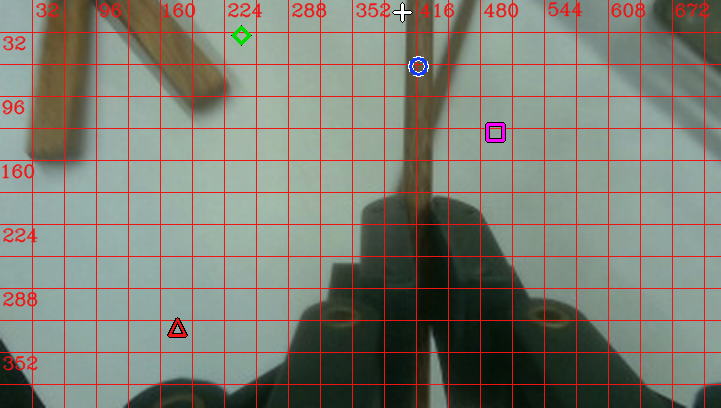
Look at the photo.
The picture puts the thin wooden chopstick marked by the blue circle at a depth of 0.087 m.
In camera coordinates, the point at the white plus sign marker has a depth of 0.185 m.
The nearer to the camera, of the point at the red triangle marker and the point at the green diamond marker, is the point at the red triangle marker.
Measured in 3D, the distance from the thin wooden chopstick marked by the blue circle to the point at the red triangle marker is 0.118 m.
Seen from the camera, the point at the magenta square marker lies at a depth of 0.170 m.
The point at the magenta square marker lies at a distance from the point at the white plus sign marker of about 0.059 m.
